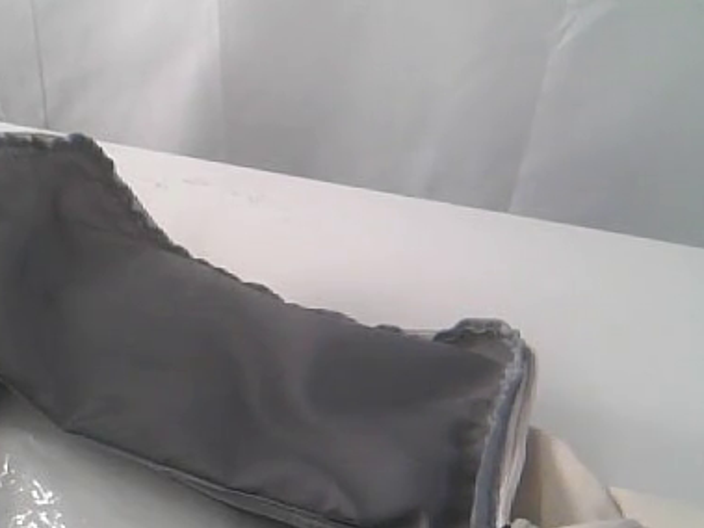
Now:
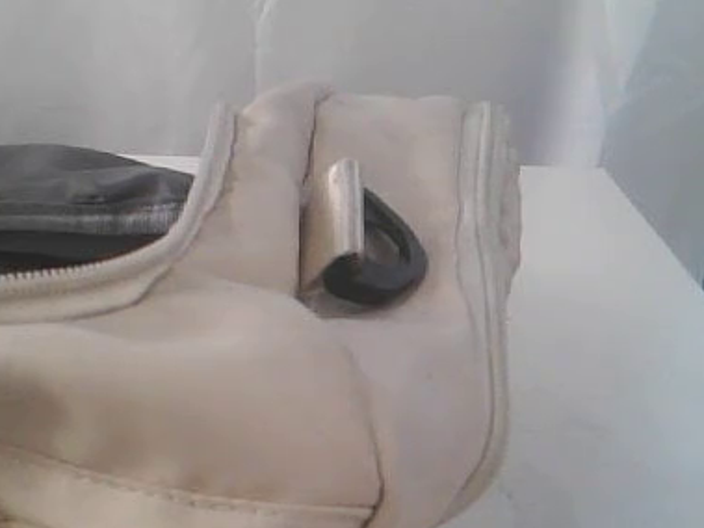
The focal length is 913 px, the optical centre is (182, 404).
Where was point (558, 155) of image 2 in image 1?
out of view
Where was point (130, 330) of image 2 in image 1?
out of view
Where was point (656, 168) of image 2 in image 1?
out of view
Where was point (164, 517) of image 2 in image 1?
out of view
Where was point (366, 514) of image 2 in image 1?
out of view
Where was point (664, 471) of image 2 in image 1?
out of view
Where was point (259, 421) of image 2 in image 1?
out of view
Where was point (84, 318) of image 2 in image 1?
out of view
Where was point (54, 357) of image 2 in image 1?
out of view
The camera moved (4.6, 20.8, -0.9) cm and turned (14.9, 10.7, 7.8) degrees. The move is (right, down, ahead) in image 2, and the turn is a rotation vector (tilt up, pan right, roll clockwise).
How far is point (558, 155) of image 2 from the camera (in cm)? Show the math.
In image 1: out of view, so can't triangulate
Depth: about 75.5 cm
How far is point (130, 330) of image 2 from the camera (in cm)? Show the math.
In image 1: out of view, so can't triangulate
Depth: about 18.0 cm
